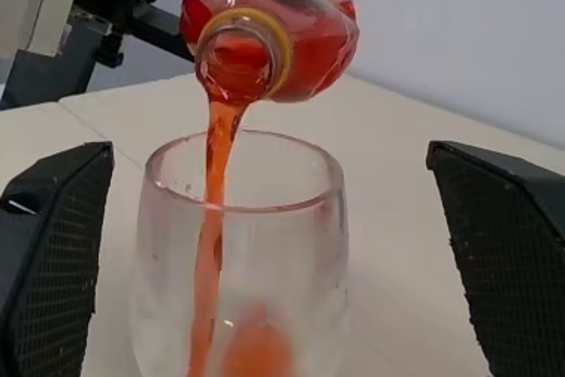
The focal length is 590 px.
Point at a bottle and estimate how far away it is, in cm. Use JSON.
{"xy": [269, 39], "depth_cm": 18.0}
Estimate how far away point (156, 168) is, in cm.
21.0
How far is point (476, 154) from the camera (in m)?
0.090
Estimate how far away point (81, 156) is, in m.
0.094
